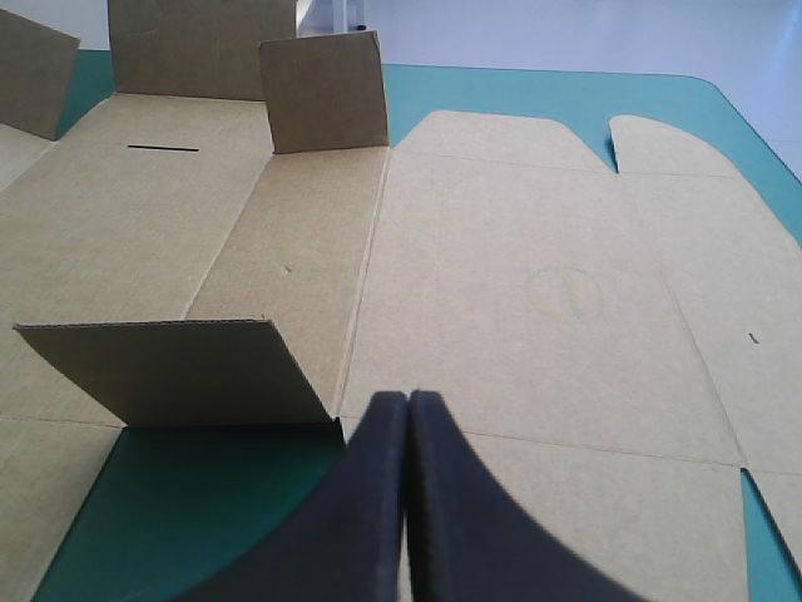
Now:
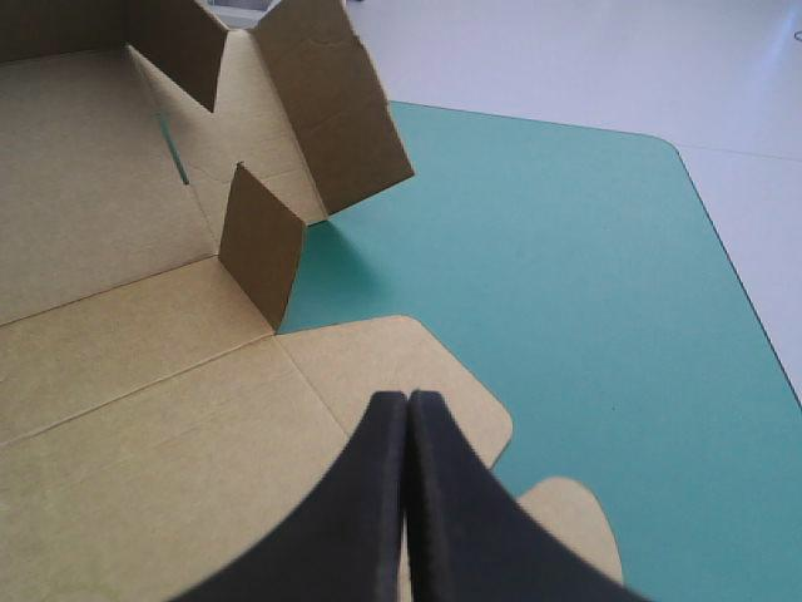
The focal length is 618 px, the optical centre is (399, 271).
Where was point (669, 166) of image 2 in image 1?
[711, 101]
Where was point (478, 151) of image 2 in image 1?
[495, 102]
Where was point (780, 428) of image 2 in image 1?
out of view
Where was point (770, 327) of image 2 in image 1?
out of view
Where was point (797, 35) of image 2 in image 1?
out of view
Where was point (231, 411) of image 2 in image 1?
hidden
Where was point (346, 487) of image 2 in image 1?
on the gripper
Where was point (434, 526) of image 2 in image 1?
on the gripper
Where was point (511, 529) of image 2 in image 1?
on the gripper
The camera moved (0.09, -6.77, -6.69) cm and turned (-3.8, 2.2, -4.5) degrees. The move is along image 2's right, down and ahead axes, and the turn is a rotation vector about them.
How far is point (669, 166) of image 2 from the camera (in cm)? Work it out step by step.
Same point in image 1: (711, 101)
Lens distortion: small
Without the rotation = (711, 101) rotated by (3.8, -2.2, 4.5) degrees = (701, 84)
Disparity in y = 84 - 166 = -82 px
Pixels from centre = 84 - 271 = -187 px
Depth = (focal length * move down - pixels from centre * move ahead) / disparity = (618 * (-6.77) - (-187) * (-6.69)) / (-82) = (-4183.86 - 1251.03) / (-82) = -5434.89 / (-82) = 66.3 cm
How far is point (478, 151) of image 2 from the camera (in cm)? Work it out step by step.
Same point in image 1: (495, 102)
Lens distortion: small
Without the rotation = (495, 102) rotated by (3.8, -2.2, 4.5) degrees = (487, 66)
Disparity in y = 66 - 151 = -85 px
Pixels from centre = 66 - 271 = -205 px
Depth = (focal length * move down - pixels from centre * move ahead) / disparity = (618 * (-6.77) - (-205) * (-6.69)) / (-85) = (-4183.86 - 1371.45) / (-85) = -5555.31 / (-85) = 65.4 cm
